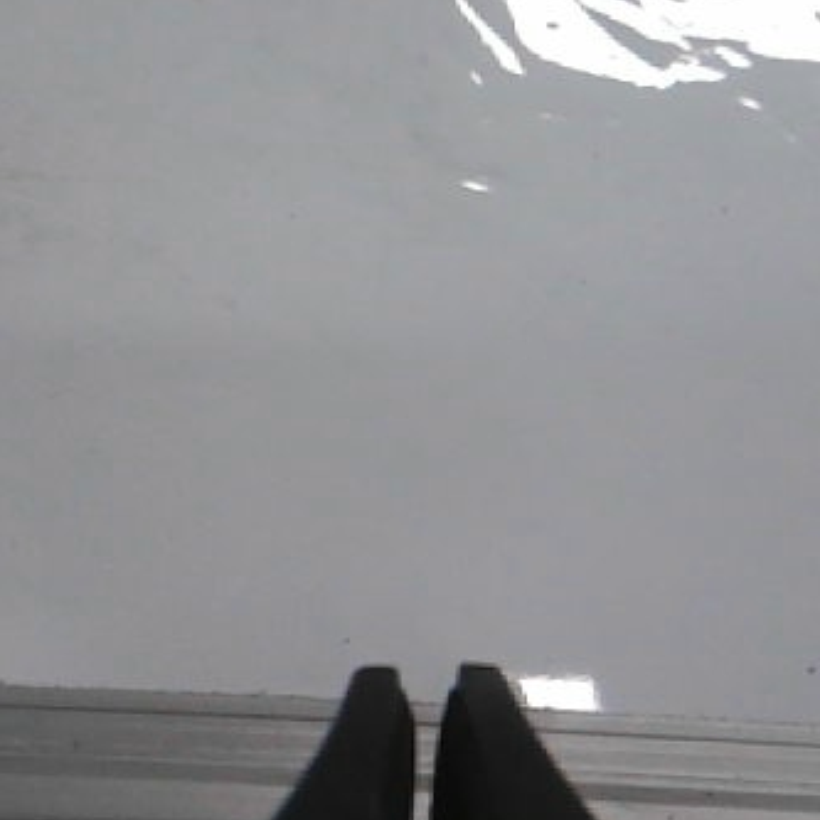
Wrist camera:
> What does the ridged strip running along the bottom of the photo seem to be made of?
Metal, possibly aluminium
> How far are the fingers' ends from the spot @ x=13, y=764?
The Euclidean distance from the gripper fingertips to the spot @ x=13, y=764 is 2.9 in.
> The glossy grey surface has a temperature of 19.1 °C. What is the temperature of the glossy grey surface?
The glossy grey surface is at 19.1 °C.
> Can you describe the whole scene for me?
A smooth, shiny grey surface fills most of the view, with bright white glare at the top right and a smaller bright patch near the bottom. Two dark gripper fingers reach in from the bottom edge, in front of a grey ridged strip. No loose objects are plainly visible on the surface, only a few tiny dark specks.
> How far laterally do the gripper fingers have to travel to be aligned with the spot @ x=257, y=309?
The left-right offset of the spot @ x=257, y=309 with respect to the end effector is 0.9 in to the left.
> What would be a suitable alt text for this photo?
Two dark gripper fingers point toward a bare, glossy grey surface with bright reflections.
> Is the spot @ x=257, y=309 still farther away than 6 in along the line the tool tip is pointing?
no
